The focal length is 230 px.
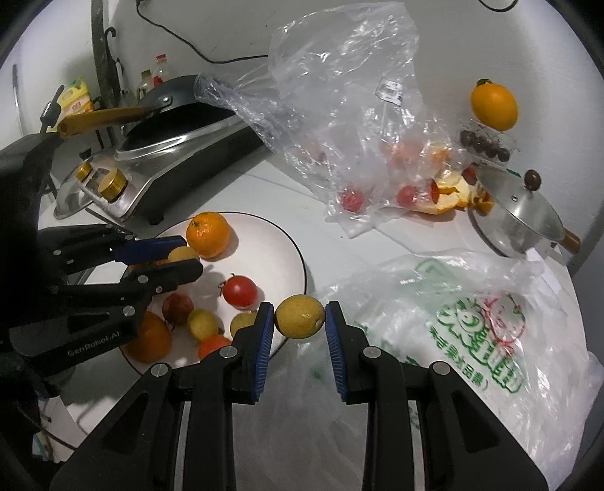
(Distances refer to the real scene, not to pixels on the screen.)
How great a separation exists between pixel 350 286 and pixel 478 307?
133mm

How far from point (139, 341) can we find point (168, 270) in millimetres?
60

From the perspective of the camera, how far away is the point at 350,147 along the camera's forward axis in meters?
0.241

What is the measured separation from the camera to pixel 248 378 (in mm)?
68

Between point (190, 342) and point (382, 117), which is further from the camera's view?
point (382, 117)

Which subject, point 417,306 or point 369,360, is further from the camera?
point 417,306

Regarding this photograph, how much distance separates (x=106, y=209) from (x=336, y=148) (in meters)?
0.296

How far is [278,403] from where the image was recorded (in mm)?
134

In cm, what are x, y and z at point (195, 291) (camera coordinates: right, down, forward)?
(-9.6, 4.1, 19.9)

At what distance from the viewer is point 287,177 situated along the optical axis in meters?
0.347

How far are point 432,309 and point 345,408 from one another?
10.9cm

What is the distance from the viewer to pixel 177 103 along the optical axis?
333mm

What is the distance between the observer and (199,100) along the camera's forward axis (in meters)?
0.337

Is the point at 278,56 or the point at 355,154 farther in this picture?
the point at 355,154

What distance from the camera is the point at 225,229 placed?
21.3 centimetres

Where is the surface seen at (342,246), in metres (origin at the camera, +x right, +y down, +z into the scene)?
(0.046, 0.000, 0.242)

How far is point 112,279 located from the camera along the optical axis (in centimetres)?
21.4

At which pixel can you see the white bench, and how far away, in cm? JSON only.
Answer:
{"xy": [264, 181], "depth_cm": 33.9}
